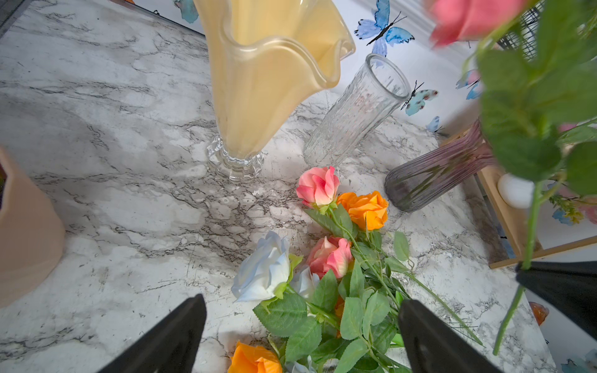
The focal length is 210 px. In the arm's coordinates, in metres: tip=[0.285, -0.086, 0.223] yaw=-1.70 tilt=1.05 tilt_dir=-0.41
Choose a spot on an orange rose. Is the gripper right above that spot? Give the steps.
Orange rose: pixel (365, 207)
Spot straight below the gripper: (227, 314)
Error right in the picture ~ 0.170 m
Error up in the picture ~ 0.134 m
Picture right, in the arm's axes = (cos(yaw), sin(yaw)) = (cos(-1.70), sin(-1.70)) = (-0.129, -0.992)
Picture up, in the arm's axes = (-sin(yaw), cos(yaw)) = (0.992, -0.129)
Move = error right * picture right + error up * picture up = 0.170 * (-0.129, -0.992) + 0.134 * (0.992, -0.129) = (0.111, -0.186) m
Goal = tip + move = (0.285, -0.086) + (0.111, -0.186) = (0.396, -0.272) m
Distance to move = sqrt(0.111**2 + (-0.186)**2) = 0.217 m
Lined up (within 0.02 m)? 0.217 >= 0.02, so no
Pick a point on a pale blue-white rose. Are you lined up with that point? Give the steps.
Pale blue-white rose: pixel (264, 271)
Spot straight below the gripper: (227, 314)
Error right in the picture ~ 0.013 m
Error up in the picture ~ 0.033 m
Picture right, in the arm's axes = (cos(yaw), sin(yaw)) = (cos(-1.70), sin(-1.70)) = (-0.129, -0.992)
Picture up, in the arm's axes = (-sin(yaw), cos(yaw)) = (0.992, -0.129)
Move = error right * picture right + error up * picture up = 0.013 * (-0.129, -0.992) + 0.033 * (0.992, -0.129) = (0.031, -0.017) m
Goal = tip + move = (0.285, -0.086) + (0.031, -0.017) = (0.316, -0.103) m
Distance to move = sqrt(0.031**2 + (-0.017)**2) = 0.035 m
Lined up (within 0.02 m)? 0.035 >= 0.02, so no
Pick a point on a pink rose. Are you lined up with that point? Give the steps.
Pink rose: pixel (330, 255)
Spot straight below the gripper: (227, 314)
Error right in the picture ~ 0.109 m
Error up in the picture ~ 0.063 m
Picture right, in the arm's axes = (cos(yaw), sin(yaw)) = (cos(-1.70), sin(-1.70)) = (-0.129, -0.992)
Picture up, in the arm's axes = (-sin(yaw), cos(yaw)) = (0.992, -0.129)
Move = error right * picture right + error up * picture up = 0.109 * (-0.129, -0.992) + 0.063 * (0.992, -0.129) = (0.048, -0.116) m
Goal = tip + move = (0.285, -0.086) + (0.048, -0.116) = (0.333, -0.202) m
Distance to move = sqrt(0.048**2 + (-0.116)**2) = 0.126 m
Lined up (within 0.02 m)? 0.126 >= 0.02, so no
